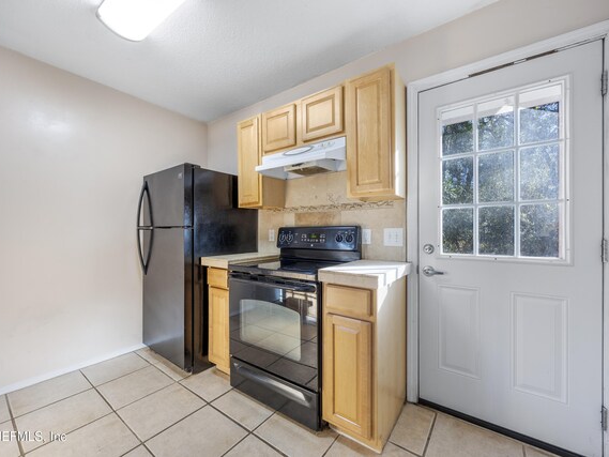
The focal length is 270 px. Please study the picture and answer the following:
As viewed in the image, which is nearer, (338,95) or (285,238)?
(338,95)

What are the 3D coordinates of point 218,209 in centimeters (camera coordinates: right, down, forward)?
(-77, -17, 235)

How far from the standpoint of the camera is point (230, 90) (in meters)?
2.52

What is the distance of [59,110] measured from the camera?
210 cm

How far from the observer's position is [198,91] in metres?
2.50

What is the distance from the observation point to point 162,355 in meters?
2.34

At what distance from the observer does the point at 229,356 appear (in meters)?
1.99

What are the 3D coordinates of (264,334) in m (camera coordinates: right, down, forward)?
(-0.27, 0.71, 1.77)

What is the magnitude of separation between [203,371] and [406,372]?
1562mm

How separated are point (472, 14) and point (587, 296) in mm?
1696

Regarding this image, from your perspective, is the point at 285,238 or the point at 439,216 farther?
the point at 285,238

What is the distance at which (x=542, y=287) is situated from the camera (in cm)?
148

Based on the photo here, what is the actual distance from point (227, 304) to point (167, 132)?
6.67 feet

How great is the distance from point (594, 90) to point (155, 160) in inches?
128

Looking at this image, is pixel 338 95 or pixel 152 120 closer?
pixel 338 95

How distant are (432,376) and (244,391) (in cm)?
127

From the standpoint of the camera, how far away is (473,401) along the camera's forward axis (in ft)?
5.43

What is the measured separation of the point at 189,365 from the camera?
210cm

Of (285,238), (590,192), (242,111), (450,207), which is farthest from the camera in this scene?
(242,111)

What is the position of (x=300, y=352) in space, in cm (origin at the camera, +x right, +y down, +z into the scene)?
(-3, 74, 160)

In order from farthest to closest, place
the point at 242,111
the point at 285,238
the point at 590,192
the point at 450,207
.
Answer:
the point at 242,111 → the point at 285,238 → the point at 450,207 → the point at 590,192

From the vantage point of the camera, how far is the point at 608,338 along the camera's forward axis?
134 centimetres

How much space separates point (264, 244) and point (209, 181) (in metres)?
0.82
